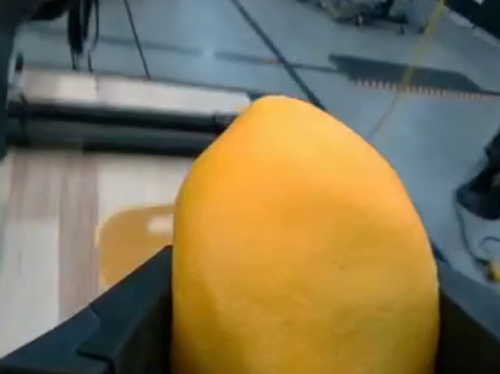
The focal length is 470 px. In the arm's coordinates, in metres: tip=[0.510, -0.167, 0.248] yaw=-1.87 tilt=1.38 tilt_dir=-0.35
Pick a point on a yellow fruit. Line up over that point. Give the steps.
Yellow fruit: at (304, 279)
Where the gripper would land: (290, 270)
Error right in the image ≈ -0.006 m (measured parallel to the ground, though from here the point appears right of the landing spot)
Error up in the image ≈ -0.026 m
Image right, in the arm's axes = (cos(yaw), sin(yaw)) = (cos(-1.87), sin(-1.87)) = (-0.295, -0.956)
Image up, in the arm's axes = (-sin(yaw), cos(yaw)) = (0.956, -0.295)
Move = error right × image right + error up × image up = -0.006 × (-0.295, -0.956) + (-0.026) × (0.956, -0.295) = (-0.023, 0.013) m
Target = tip + move = (0.510, -0.167) + (-0.023, 0.013) = (0.487, -0.154) m
Distance to move = √((-0.023)² + 0.013²) = 0.026 m
Already lined up (within 0.02 m)? 0.026 ≥ 0.02, so no
